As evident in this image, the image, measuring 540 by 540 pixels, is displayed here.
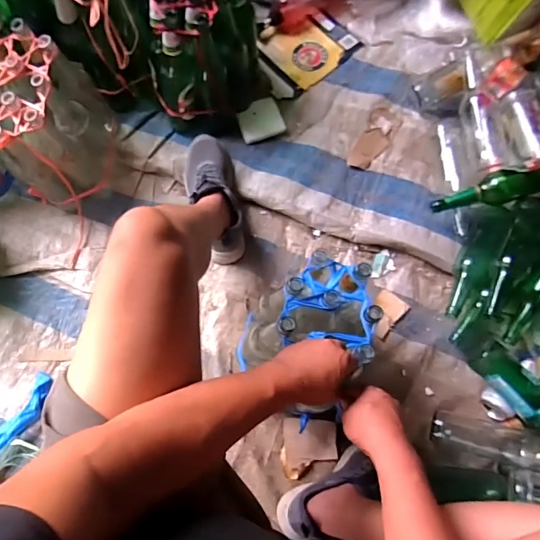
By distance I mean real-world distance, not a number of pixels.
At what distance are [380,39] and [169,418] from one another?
109.5cm

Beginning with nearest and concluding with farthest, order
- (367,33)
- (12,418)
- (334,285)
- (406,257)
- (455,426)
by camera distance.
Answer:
(334,285) → (12,418) → (455,426) → (406,257) → (367,33)

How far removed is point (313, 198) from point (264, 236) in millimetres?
136

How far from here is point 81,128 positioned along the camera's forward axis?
0.822 m

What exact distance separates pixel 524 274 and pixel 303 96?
61.9cm

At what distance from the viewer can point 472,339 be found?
0.884 meters

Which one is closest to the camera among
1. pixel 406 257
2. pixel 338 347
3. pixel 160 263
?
pixel 160 263

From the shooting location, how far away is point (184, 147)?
0.983 m

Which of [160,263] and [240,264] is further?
[240,264]

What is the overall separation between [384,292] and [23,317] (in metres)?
0.787

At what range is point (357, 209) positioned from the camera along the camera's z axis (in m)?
0.970

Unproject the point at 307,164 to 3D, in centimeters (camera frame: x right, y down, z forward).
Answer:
(7.8, -23.2, 98.5)

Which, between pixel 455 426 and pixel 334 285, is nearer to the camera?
pixel 334 285

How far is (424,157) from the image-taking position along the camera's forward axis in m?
1.025

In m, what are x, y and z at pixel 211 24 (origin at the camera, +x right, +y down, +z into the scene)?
(-0.113, -0.436, 0.793)

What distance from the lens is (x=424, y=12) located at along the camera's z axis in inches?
44.49

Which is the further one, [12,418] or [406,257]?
[406,257]

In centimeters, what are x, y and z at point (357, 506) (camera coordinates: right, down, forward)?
(14.5, 39.7, 66.3)

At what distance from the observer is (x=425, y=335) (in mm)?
913

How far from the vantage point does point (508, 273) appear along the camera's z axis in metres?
0.845

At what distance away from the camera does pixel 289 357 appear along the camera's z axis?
19.69 inches

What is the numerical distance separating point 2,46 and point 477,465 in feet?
3.977

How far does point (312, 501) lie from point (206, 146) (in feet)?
2.394
